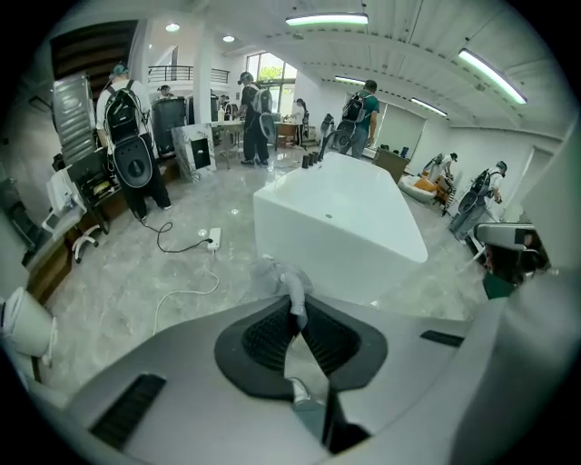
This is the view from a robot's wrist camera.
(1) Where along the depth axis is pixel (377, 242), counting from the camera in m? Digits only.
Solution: 0.429
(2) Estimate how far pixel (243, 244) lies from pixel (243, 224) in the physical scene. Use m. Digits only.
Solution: 0.239
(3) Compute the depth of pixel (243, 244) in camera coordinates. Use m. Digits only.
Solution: 1.059
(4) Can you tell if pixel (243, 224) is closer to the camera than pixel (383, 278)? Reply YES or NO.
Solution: NO.
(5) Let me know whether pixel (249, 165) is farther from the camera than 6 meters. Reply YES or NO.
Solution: NO.
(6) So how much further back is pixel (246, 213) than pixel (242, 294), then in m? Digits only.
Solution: 0.572
